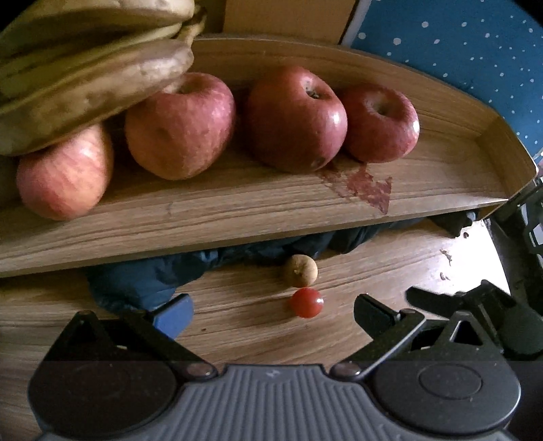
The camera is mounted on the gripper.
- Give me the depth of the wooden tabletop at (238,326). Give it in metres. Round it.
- Roughly 0.18 metres.
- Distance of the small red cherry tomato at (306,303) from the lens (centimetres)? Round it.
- About 18 centimetres from the camera.
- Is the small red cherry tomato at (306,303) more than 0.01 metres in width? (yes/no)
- Yes.
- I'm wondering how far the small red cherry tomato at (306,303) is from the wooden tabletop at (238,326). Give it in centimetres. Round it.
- Roughly 6 centimetres in a straight line.
